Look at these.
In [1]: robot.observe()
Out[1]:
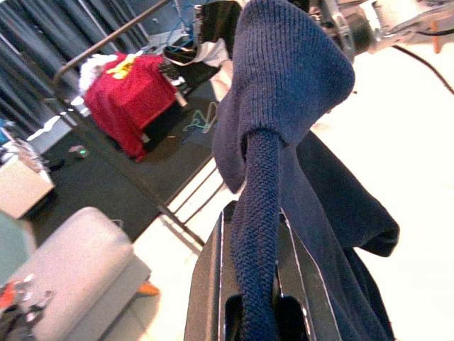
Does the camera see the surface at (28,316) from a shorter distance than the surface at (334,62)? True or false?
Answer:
false
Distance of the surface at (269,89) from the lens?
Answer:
The surface at (269,89) lies at roughly 9cm from the camera.
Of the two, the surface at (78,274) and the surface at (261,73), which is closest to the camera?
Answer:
Comparing the surface at (78,274) and the surface at (261,73), the smaller distance from the camera belongs to the surface at (261,73).
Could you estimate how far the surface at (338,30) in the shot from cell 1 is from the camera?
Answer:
The depth of the surface at (338,30) in the shot from cell 1 is 35cm.
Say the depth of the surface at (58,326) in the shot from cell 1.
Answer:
The camera sees the surface at (58,326) in the shot from cell 1 at a depth of 95cm.
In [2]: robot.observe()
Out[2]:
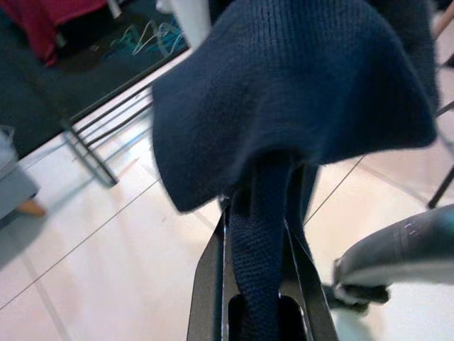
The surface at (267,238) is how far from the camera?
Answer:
The depth of the surface at (267,238) is 7cm.
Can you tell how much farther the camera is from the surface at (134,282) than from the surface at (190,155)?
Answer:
The extra depth of the surface at (134,282) over the surface at (190,155) is 82cm.
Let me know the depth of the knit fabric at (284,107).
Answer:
The camera depth at the knit fabric at (284,107) is 7cm.
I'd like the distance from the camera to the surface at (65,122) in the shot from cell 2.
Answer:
The surface at (65,122) in the shot from cell 2 has a depth from the camera of 116cm.
